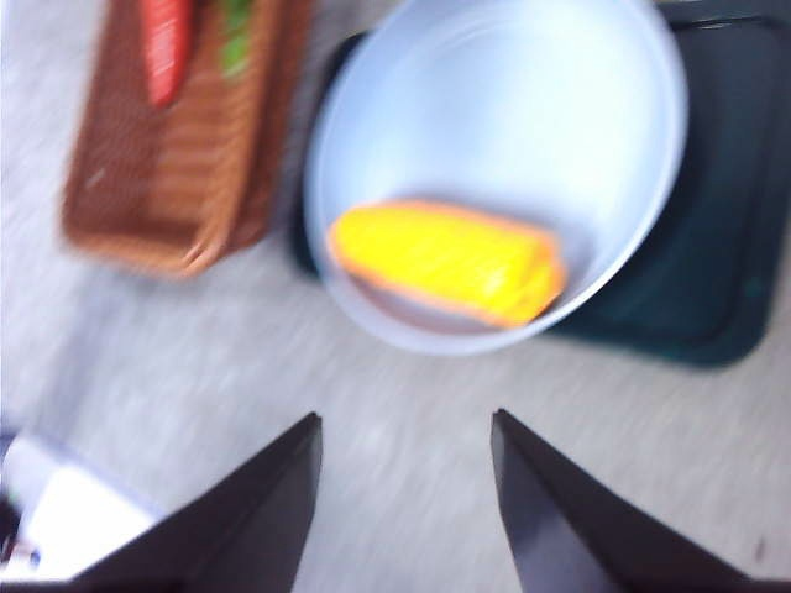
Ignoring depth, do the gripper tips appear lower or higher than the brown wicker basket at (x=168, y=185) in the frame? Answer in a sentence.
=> In the frame, the gripper tips appear lower than the brown wicker basket at (x=168, y=185).
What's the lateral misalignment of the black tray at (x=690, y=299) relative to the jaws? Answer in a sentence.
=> Compared with the fingertips, the black tray sits off to the side by 12 cm right.
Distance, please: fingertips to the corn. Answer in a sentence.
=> The corn is located 13 cm from the end effector's fingertips.
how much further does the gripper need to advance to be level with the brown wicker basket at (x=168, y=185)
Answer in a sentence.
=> Measured along the approach axis, the fingertips are short of the brown wicker basket by 35 cm.
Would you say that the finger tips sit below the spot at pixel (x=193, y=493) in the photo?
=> No.
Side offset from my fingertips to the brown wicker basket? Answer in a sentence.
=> The left/right displacement of the brown wicker basket relative to the tool tip is 19 cm left.
